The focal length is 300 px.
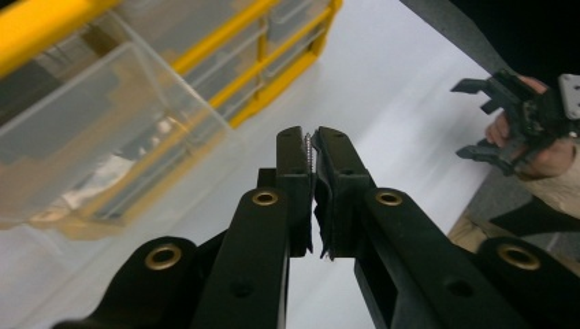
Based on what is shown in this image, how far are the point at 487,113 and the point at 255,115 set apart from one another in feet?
1.119

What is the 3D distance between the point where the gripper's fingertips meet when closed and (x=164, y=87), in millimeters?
129

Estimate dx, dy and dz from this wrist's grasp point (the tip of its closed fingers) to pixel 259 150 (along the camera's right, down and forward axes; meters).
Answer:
(-0.050, -0.017, 0.331)

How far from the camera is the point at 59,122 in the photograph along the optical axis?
14.7cm

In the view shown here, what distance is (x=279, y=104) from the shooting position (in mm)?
461

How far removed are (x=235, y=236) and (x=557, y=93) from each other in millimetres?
450

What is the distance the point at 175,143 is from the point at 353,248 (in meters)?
0.273

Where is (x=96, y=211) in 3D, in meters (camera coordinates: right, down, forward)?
(-0.193, 0.047, 0.294)

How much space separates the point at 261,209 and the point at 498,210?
1433 millimetres

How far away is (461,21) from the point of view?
1496mm

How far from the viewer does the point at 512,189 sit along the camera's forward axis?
4.061ft

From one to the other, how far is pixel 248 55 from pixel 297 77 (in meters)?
0.182

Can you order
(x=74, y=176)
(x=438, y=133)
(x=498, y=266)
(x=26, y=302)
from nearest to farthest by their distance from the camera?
(x=498, y=266), (x=74, y=176), (x=26, y=302), (x=438, y=133)

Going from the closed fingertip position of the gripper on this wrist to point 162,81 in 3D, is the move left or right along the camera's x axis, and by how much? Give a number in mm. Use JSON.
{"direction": "left", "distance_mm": 84}

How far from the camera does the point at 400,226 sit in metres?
0.066

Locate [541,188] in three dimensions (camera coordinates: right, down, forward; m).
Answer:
(0.370, 0.035, 0.435)

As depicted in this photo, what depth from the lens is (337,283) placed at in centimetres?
40.7

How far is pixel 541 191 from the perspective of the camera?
1.442 ft

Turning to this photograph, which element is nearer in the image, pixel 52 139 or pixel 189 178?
pixel 52 139

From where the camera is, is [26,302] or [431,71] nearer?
[26,302]

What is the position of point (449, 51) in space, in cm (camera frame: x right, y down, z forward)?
(28.8, -20.5, 53.3)

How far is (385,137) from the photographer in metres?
0.474

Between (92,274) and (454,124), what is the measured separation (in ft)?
1.892

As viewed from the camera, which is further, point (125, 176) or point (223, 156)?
point (223, 156)

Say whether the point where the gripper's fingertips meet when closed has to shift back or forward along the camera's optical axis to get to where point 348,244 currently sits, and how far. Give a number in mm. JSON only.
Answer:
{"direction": "back", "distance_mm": 20}

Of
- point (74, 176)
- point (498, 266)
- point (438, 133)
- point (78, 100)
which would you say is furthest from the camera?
point (438, 133)

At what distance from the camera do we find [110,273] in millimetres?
368
